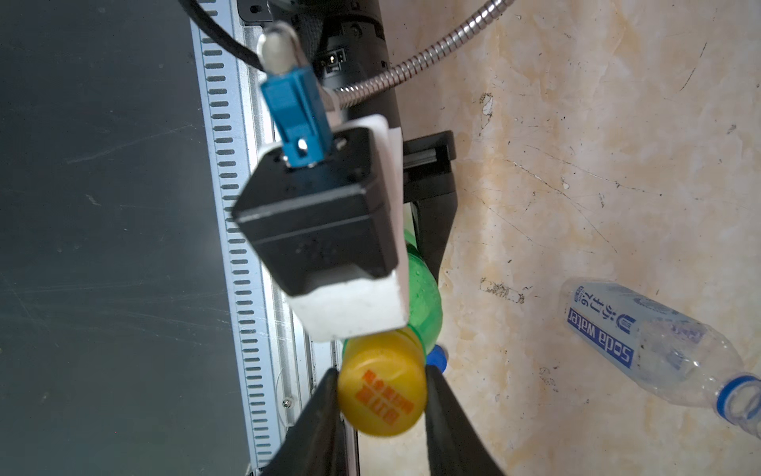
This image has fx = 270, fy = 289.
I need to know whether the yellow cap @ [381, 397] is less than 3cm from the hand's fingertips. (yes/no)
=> Yes
